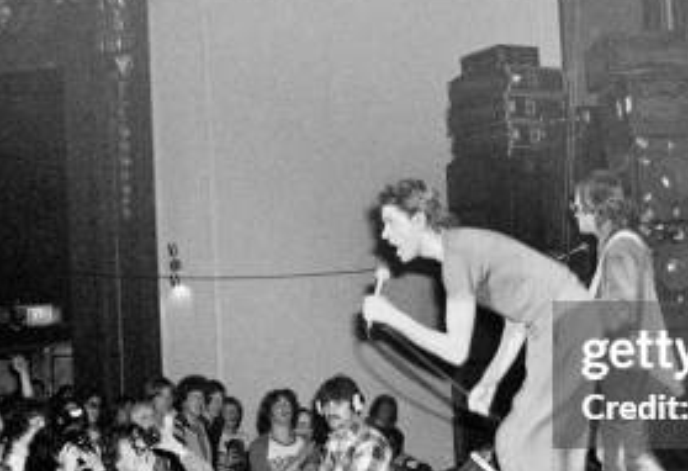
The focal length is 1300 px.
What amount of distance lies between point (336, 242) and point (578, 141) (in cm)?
326

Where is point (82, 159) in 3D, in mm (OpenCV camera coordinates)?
(-2168, -638, 10924)

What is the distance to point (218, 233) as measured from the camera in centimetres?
1057

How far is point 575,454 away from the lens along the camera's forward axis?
383 centimetres

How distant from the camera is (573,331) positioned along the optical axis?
12.9 ft

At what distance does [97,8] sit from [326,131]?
2.33 meters

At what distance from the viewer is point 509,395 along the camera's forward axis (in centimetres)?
771

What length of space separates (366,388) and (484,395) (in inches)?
236

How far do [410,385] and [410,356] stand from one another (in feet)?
1.16

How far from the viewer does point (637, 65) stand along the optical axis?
20.8 feet

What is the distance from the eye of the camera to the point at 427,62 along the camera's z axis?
9.80 m

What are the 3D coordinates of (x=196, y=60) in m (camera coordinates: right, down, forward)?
(-1.22, -1.45, 10.82)

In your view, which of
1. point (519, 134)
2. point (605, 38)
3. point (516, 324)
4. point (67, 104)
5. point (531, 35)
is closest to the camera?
point (516, 324)

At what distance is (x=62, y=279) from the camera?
1142cm

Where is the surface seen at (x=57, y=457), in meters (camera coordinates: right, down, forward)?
(-1.08, 0.84, 5.01)

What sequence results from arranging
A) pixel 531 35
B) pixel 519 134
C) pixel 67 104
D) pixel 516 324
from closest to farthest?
pixel 516 324 < pixel 519 134 < pixel 531 35 < pixel 67 104

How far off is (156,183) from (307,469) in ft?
16.0

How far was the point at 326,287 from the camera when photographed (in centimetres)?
1021

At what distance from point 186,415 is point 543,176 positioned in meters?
2.55

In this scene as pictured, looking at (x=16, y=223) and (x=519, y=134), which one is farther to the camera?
(x=16, y=223)

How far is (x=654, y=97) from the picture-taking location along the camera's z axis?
20.4ft

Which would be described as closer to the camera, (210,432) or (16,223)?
(210,432)

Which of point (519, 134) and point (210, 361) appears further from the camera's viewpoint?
point (210, 361)
